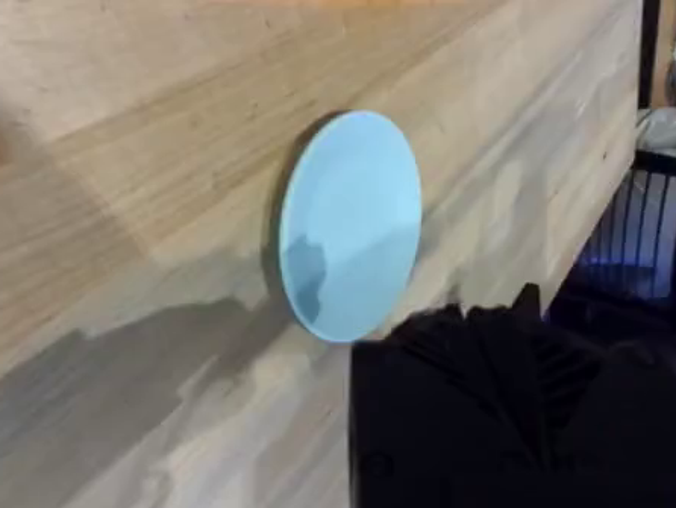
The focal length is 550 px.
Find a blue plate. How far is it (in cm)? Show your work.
Position in the image: (350, 206)
Opposite edges: (335, 341), (364, 111)
Span in pixels = sqrt((364 - 335)**2 + (341 - 111)**2) = 232 px
True span ~ 11.3 cm
Depth = focal length * true span / span in pixels = 550 * 11.3 / 232 = 26.8 cm
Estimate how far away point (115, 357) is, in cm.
18.9
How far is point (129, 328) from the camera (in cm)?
19.2
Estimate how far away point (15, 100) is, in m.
0.15
